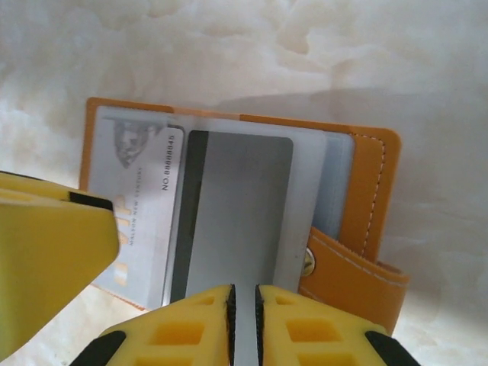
**Question:** If you guide a person sharing the camera's view toward the silver numbered card at x=140, y=190 by clock directions, with 12 straight ahead, is it closer to 9 o'clock or 3 o'clock? Return JSON.
**Answer:** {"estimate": "9 o'clock"}

**Question:** If this image is rotated 90 degrees clockwise, would the silver numbered card at x=140, y=190 end up above or below the gripper? Return JSON.
**Answer:** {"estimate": "above"}

